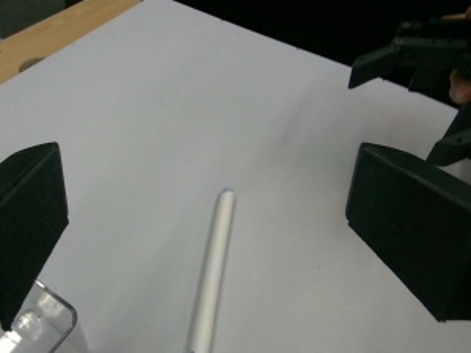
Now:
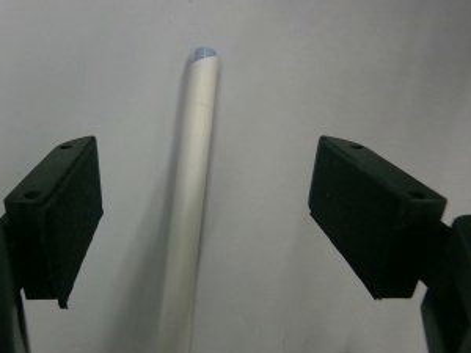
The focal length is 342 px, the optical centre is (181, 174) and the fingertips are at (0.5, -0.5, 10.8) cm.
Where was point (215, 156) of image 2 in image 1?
[231, 245]
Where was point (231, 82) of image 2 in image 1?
[241, 206]
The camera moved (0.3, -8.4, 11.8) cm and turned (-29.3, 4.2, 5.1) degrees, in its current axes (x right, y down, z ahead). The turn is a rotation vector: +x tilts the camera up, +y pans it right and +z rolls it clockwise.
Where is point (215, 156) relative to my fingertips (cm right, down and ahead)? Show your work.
Same point in image 1: (231, 245)
Lens distortion: small
Without the rotation = (231, 245) rotated by (29.3, -4.2, -5.1) degrees = (204, 62)
Parallax in y = 62 - 156 = -94 px
Pixels from centre = 62 - 174 = -112 px
Depth = (focal length × move down - pixels from centre × move ahead) / parallax = (342 × (-8.4) - (-112) × 11.8) / (-94) = (-2872.8 - (-1321.6)) / (-94) = -1551.2 / (-94) = 16.5 cm
Right of the camera = (x - centre x) × depth / focal length = (215 - 181) × 16.5 / 342 = 1.6 cm
Down from the camera = (y - centre y) × depth / focal length = (156 - 174) × 16.5 / 342 = -0.9 cm
From the fingertips = (right, down, depth) - fingertips = (1.6, -0.9, 16.5) - (0.5, -0.5, 10.8) = (1.1, -0.4, 5.7) cm
Is that point where the fingertips would close? no
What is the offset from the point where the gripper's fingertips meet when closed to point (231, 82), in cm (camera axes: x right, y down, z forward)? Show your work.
Same point in image 1: (241, 206)
Lens distortion: small
Without the rotation = (241, 206) rotated by (29.3, -4.2, -5.1) degrees = (214, 18)
Parallax in y = 18 - 82 = -64 px
Pixels from centre = 18 - 174 = -156 px
Depth = (focal length × move down - pixels from centre × move ahead) / parallax = (342 × (-8.4) - (-156) × 11.8) / (-64) = (-2872.8 - (-1840.8)) / (-64) = -1032 / (-64) = 16.1 cm
Right of the camera = (x - centre x) × depth / focal length = (231 - 181) × 16.1 / 342 = 2.4 cm
Down from the camera = (y - centre y) × depth / focal length = (82 - 174) × 16.1 / 342 = -4.3 cm
From the fingertips = (right, down, depth) - fingertips = (2.4, -4.3, 16.1) - (0.5, -0.5, 10.8) = (1.9, -3.8, 5.3) cm
Is that point where the fingertips would close? no
